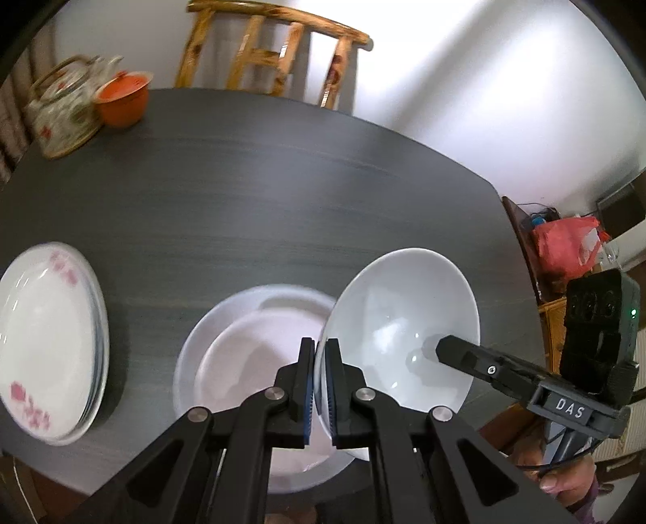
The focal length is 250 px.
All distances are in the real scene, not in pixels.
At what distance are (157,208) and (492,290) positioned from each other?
21.89 inches

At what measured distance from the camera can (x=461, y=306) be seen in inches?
5.45

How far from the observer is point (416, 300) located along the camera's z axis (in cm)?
14.3

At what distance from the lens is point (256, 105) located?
331 mm

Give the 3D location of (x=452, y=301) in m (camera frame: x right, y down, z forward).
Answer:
(0.085, 0.015, 0.140)

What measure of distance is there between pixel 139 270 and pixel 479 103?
0.857 meters

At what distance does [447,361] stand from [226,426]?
136 mm

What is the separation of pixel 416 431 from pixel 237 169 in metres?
0.307

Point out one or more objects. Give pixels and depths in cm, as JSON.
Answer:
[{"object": "table", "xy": [283, 194], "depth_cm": 28.6}]

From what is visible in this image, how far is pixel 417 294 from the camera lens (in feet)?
0.462

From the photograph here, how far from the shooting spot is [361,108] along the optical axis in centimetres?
55.5

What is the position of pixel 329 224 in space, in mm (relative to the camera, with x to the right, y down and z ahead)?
(14, -64, 295)

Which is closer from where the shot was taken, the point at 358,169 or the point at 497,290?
the point at 358,169

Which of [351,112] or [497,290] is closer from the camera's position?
[497,290]

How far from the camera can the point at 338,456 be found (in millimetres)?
149

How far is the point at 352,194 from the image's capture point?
330 mm

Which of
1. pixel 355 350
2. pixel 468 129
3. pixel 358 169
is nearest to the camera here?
pixel 355 350

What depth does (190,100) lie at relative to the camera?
28.7 cm
